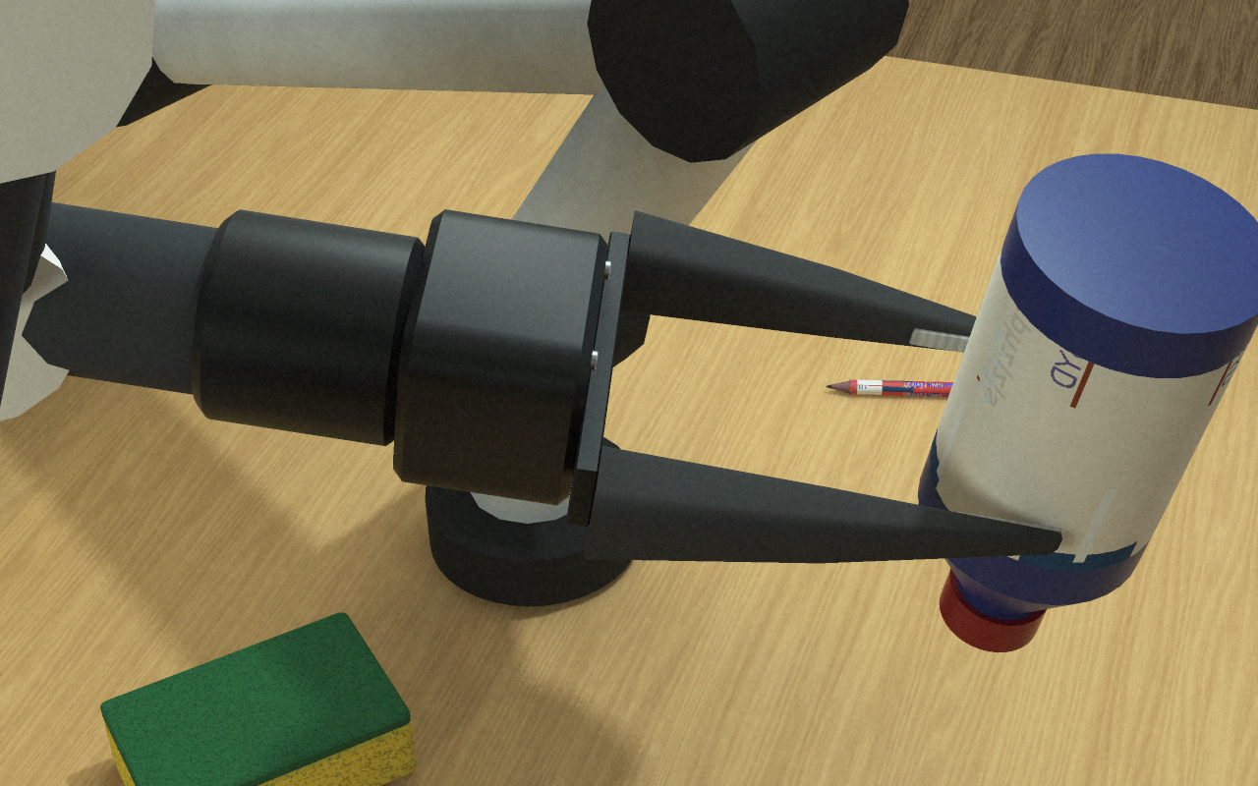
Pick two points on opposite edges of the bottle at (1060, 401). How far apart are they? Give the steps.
Real size ≈ 6.2 cm
Endpoints: (960, 365), (1194, 450)
Apparent size = √((1194 − 960)² + (450 − 365)²) = 249 px
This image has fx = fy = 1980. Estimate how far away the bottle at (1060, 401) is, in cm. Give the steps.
Depth = focal length × real size / apparent size = 1980 × 6.2 / 249 = 49.3 cm
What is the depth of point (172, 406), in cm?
100.1
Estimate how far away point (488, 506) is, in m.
0.875
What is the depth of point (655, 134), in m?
0.666
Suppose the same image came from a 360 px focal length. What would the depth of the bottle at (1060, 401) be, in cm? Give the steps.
Depth = focal length × real size / apparent size = 360 × 6.2 / 249 = 9.0 cm
